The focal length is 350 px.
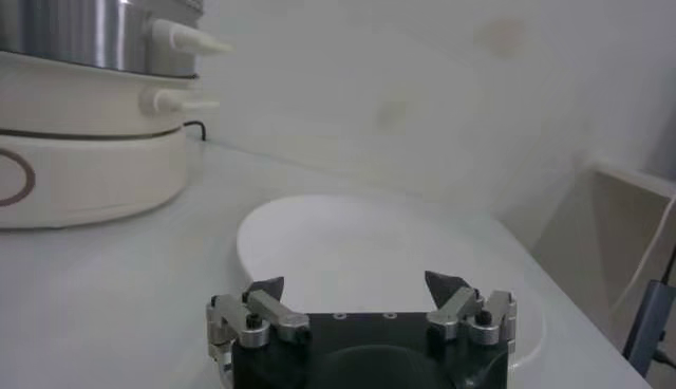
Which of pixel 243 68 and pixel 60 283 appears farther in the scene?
pixel 243 68

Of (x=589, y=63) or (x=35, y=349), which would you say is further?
(x=589, y=63)

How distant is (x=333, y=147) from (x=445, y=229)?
30.4 cm

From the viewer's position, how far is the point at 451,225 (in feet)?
1.939

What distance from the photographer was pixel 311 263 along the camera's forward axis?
0.357m

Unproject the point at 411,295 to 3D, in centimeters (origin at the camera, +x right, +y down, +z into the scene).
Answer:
(7.1, 9.5, 34.8)

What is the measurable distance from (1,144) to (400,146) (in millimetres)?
570

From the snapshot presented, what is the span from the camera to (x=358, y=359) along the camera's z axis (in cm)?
13.2

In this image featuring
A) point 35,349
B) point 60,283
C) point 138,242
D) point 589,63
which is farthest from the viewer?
point 589,63

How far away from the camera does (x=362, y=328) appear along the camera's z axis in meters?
0.155

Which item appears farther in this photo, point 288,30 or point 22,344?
point 288,30

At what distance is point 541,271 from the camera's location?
49.8 cm

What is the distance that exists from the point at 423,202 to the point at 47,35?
0.585m

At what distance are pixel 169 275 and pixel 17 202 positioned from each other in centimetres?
13.3

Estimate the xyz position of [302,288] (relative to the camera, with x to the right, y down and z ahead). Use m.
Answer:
(-0.034, 0.079, 0.315)

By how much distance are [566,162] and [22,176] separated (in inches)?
31.30

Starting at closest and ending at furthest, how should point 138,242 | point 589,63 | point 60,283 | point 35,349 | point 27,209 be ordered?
point 35,349 → point 60,283 → point 27,209 → point 138,242 → point 589,63

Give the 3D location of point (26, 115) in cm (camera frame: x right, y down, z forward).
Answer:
(-24.1, -6.5, 26.5)

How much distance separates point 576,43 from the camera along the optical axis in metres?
0.604

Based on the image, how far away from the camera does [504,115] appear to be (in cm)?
65.1

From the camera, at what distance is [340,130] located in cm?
68.9

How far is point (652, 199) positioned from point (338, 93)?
25.27 inches

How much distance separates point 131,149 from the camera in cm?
32.9
